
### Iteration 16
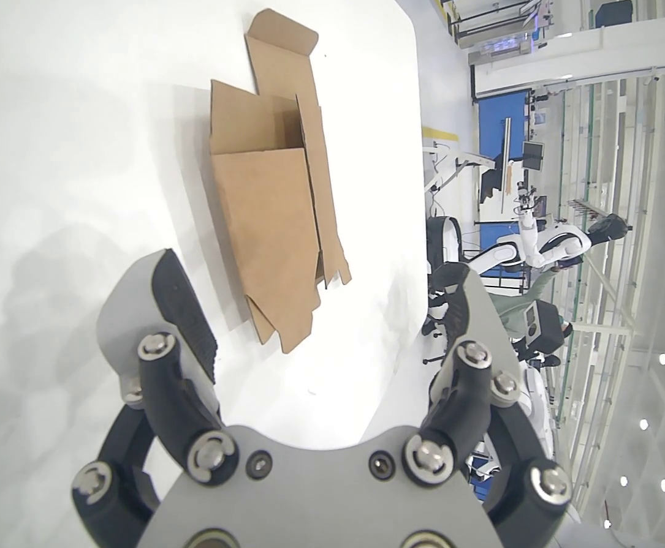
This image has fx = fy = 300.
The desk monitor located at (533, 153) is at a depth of three thousand five hundred forty-five millimetres.
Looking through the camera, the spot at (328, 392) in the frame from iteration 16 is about three hundred twenty-one millimetres away.

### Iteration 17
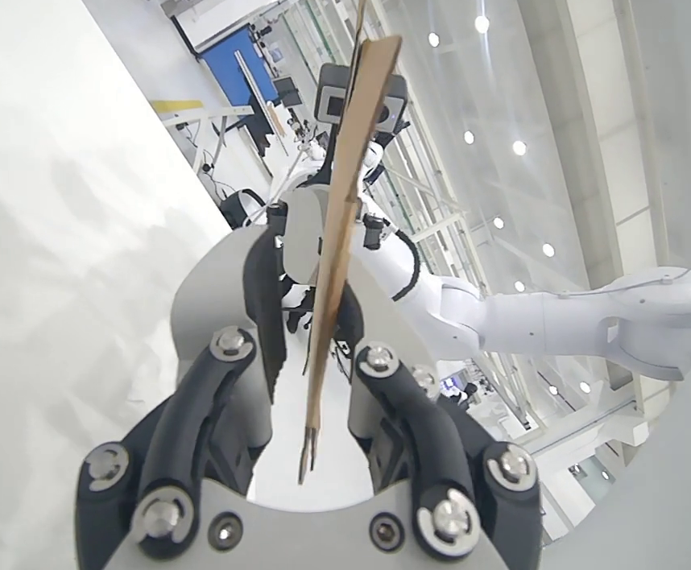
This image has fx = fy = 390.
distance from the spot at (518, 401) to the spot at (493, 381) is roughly five hundred forty-nine millimetres

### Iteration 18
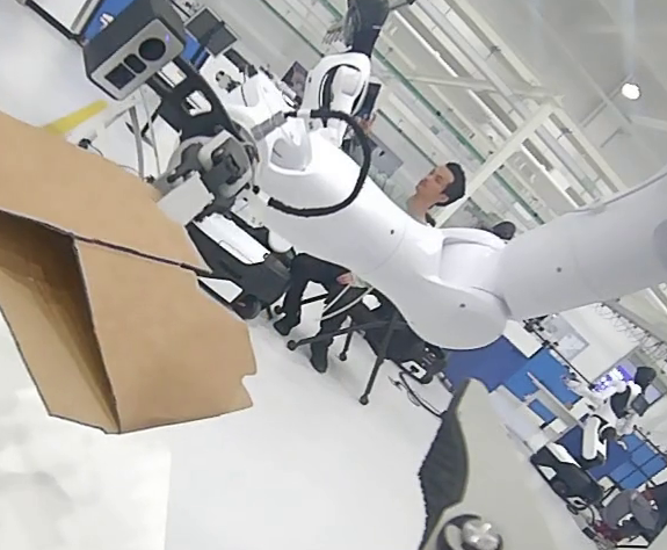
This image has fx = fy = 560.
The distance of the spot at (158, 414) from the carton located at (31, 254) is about eighty-five millimetres.
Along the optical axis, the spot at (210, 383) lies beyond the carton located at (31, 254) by fifty-five millimetres.
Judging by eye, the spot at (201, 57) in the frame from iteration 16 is one hundred sixty-one millimetres from the camera.
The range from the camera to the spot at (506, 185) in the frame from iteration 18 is six thousand three hundred sixty-one millimetres.
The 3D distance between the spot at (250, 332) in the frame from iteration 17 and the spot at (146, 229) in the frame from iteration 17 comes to three hundred twenty-two millimetres.
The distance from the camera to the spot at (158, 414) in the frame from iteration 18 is two hundred eighteen millimetres.
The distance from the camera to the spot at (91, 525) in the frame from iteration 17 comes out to sixty-two millimetres.
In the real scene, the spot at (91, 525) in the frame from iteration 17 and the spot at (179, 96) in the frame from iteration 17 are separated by four thousand one hundred thirty-nine millimetres, point to point.
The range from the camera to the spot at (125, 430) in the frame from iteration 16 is seventy-eight millimetres.
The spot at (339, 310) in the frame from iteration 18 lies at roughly three thousand one hundred eighty-six millimetres from the camera.
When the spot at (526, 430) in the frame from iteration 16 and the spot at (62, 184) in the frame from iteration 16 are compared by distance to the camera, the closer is the spot at (526, 430) in the frame from iteration 16.
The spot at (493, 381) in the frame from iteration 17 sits six thousand one hundred ninety-five millimetres from the camera.
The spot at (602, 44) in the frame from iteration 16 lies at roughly three thousand four hundred ninety-three millimetres from the camera.
